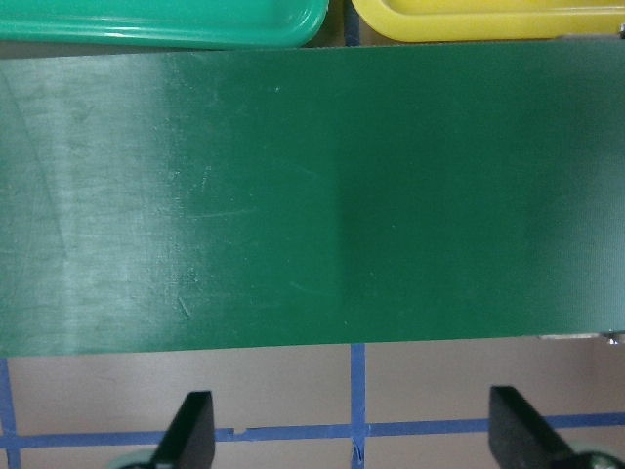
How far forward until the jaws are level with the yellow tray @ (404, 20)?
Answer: 115 mm
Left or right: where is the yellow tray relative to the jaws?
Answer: right
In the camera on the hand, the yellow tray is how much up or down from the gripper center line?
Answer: up by 167 mm
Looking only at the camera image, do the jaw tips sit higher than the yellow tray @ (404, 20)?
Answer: no
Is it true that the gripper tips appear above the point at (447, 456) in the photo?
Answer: yes
